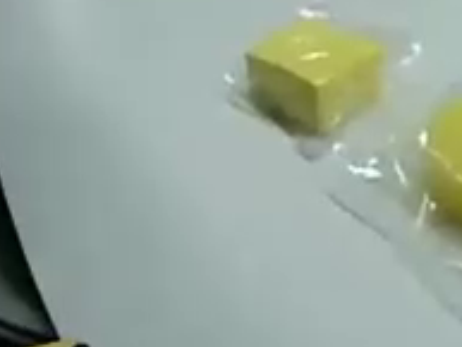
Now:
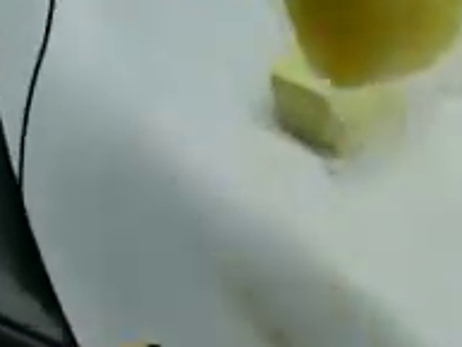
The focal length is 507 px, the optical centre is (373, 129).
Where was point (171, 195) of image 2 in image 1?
[151, 182]
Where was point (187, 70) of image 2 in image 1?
[169, 51]
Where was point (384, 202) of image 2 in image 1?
[367, 184]
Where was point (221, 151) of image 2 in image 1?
[202, 135]
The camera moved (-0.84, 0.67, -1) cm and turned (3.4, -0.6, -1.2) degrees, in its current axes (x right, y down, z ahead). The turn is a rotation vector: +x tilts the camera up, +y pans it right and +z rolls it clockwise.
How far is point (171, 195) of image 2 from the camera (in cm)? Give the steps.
Match in image 1: (151, 182)
Lens distortion: too large to triangulate
Depth by eye ≈ 33.1 cm
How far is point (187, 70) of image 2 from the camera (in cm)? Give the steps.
Match in image 1: (169, 51)
Lens distortion: too large to triangulate
Depth by eye ≈ 47.1 cm
